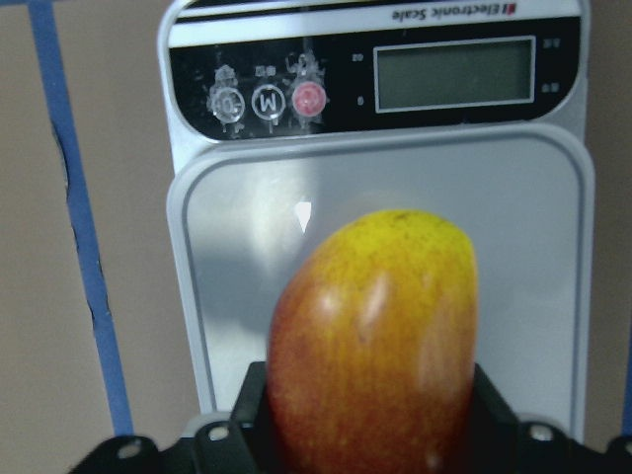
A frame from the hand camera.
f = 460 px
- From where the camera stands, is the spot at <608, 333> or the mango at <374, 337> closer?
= mango at <374, 337>
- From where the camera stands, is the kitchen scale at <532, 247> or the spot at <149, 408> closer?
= kitchen scale at <532, 247>
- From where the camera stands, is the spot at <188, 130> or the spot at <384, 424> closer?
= spot at <384, 424>
